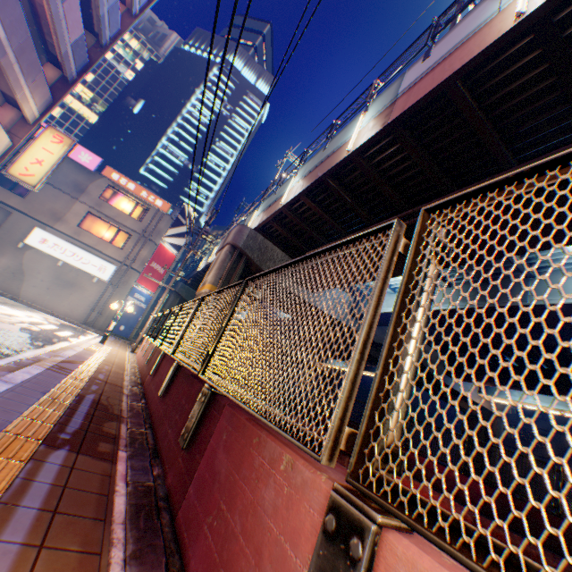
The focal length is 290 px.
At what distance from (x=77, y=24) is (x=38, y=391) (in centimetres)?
1801

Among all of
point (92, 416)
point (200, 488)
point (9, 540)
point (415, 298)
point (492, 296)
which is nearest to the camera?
point (415, 298)

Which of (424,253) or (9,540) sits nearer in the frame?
(424,253)

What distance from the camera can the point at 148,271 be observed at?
1037 inches

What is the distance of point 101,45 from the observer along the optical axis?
16.2 meters

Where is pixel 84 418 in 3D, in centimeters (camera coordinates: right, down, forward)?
(-264, 174, 374)

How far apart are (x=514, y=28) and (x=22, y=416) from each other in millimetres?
10213

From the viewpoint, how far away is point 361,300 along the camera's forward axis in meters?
20.0

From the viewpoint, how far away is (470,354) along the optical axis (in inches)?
904

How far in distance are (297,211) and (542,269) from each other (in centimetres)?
1075

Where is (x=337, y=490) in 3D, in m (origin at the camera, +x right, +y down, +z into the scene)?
(0.20, 0.80, 1.13)

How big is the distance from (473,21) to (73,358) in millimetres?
13214

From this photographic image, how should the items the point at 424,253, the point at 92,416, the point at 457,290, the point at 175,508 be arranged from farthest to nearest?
the point at 457,290
the point at 92,416
the point at 175,508
the point at 424,253

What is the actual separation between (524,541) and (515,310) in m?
14.6

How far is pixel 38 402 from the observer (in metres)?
3.62

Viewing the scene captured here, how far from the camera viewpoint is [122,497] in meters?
2.41

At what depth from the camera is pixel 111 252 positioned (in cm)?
2441

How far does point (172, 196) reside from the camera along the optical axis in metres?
54.7

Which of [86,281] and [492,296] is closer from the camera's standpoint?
[492,296]

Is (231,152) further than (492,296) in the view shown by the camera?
Yes

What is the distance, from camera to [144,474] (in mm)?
2885

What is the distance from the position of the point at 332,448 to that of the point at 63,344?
12.4 m

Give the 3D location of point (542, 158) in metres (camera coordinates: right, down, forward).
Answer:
(6.52, -3.24, 7.29)
